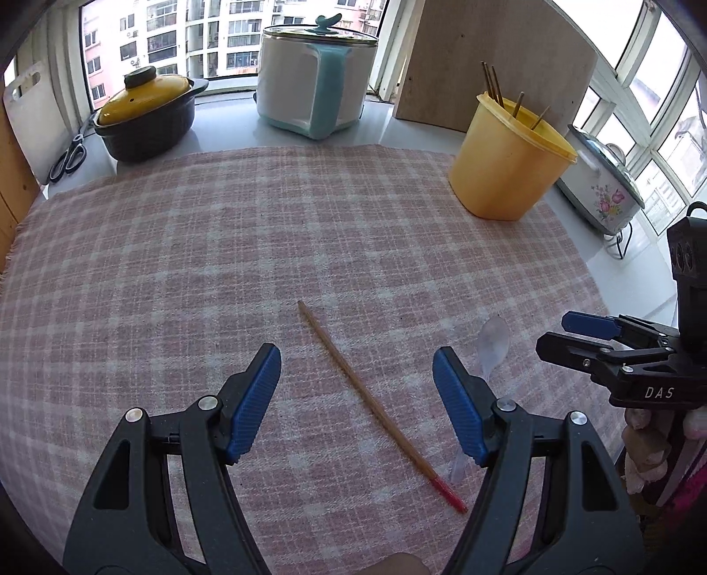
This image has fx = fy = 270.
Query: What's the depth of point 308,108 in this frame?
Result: 29.7 centimetres
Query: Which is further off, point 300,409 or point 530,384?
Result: Point 530,384
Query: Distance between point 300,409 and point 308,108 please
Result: 33.4 centimetres
